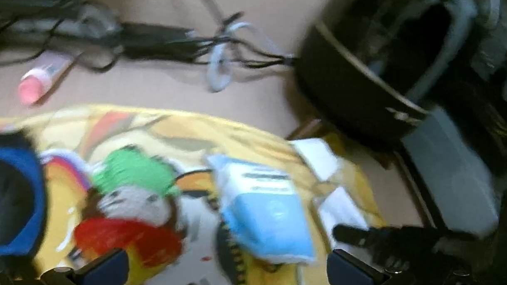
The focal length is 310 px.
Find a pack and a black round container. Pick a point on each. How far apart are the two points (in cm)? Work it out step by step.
Pack: at (263, 216), depth ≈ 25.3 cm
Black round container: at (380, 66), depth ≈ 29.9 cm
Difference in the image plane ≈ 20.5 cm
Depth difference = 29.9 - 25.3 = 4.6 cm
Straight-line distance = √(difference in the image plane² + depth difference²) = √(20.5² + 4.6²) = 21.0 cm
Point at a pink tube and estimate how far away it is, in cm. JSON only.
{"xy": [38, 83], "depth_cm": 26.8}
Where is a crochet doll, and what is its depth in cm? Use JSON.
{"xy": [134, 201], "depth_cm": 19.5}
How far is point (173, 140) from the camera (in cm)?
32.6
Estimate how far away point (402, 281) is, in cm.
8.3
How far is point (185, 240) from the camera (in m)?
0.262
